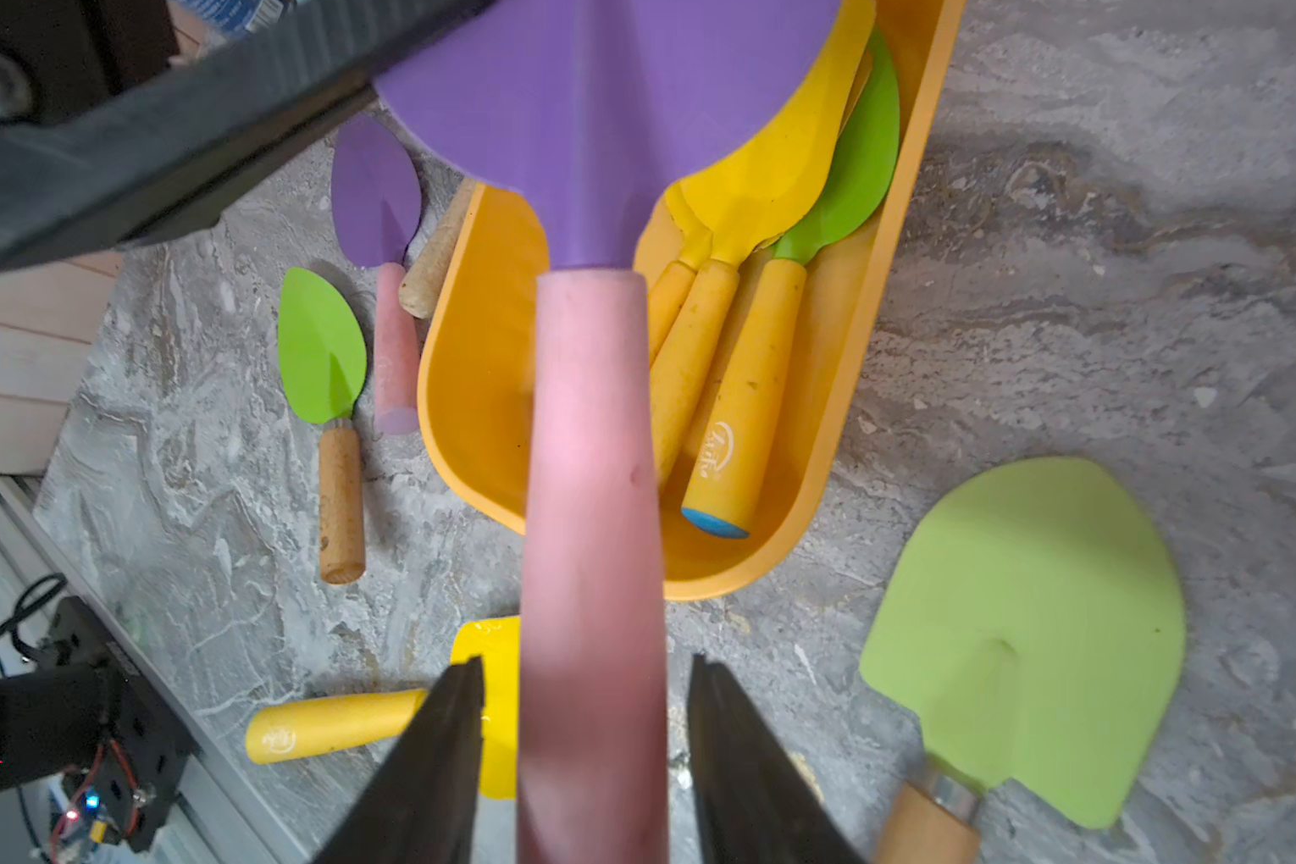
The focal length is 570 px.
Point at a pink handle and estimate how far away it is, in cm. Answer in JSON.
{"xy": [591, 811], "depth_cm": 7.3}
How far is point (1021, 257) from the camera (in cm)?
20.8
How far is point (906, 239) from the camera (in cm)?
22.6
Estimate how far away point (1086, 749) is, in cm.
17.2
